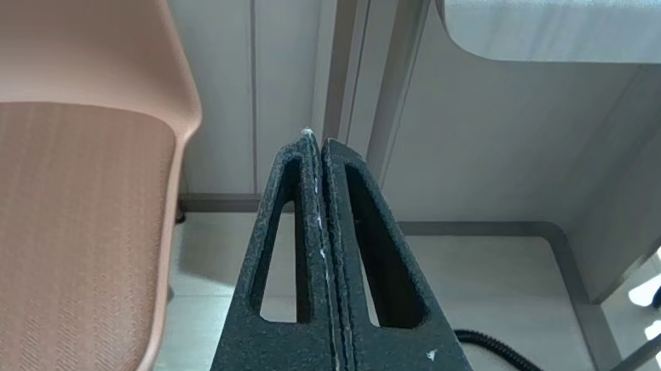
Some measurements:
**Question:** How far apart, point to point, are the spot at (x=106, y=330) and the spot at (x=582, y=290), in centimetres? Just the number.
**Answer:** 85.8

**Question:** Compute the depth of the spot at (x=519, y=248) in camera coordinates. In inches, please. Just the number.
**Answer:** 41.8

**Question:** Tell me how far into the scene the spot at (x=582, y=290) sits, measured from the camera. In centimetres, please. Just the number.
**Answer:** 100.7

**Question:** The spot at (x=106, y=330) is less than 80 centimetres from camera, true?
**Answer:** Yes.

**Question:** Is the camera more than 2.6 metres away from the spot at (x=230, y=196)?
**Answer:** No.

